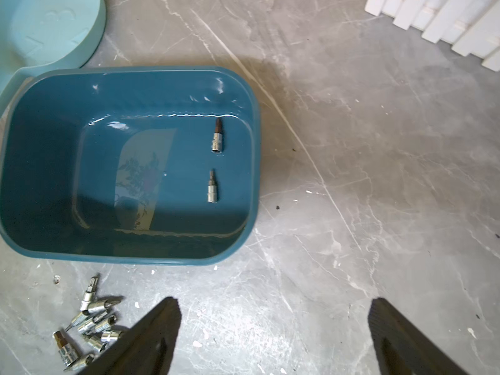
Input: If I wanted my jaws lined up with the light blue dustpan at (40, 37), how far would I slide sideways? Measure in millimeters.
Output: Estimate: 313 millimeters to the left.
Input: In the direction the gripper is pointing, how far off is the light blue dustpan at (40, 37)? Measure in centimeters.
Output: The light blue dustpan at (40, 37) is 27.5 centimeters ahead.
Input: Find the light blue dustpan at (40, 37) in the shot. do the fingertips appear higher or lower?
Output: In the shot, the fingertips appear lower than the light blue dustpan at (40, 37).
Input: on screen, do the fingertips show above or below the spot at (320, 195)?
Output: In the image, the fingertips are below the spot at (320, 195).
